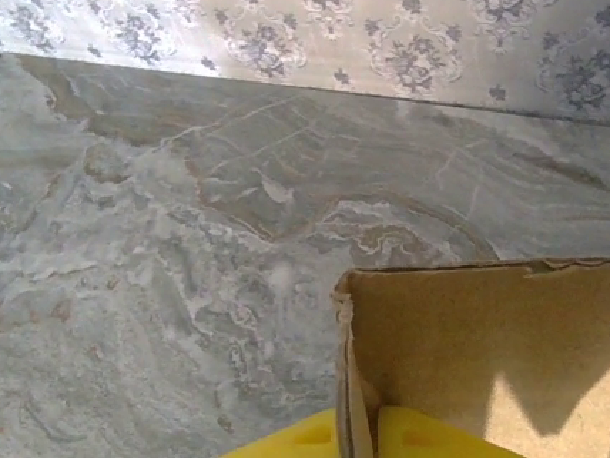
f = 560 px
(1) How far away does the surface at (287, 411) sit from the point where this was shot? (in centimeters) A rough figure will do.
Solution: 30 centimeters
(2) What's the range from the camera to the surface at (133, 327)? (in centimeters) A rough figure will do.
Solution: 35 centimeters
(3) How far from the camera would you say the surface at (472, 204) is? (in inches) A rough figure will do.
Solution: 14 inches
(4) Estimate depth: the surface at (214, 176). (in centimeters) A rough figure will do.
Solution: 41 centimeters
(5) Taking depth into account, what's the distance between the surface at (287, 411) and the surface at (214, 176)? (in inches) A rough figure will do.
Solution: 7 inches
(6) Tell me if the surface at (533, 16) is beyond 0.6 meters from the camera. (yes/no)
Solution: no
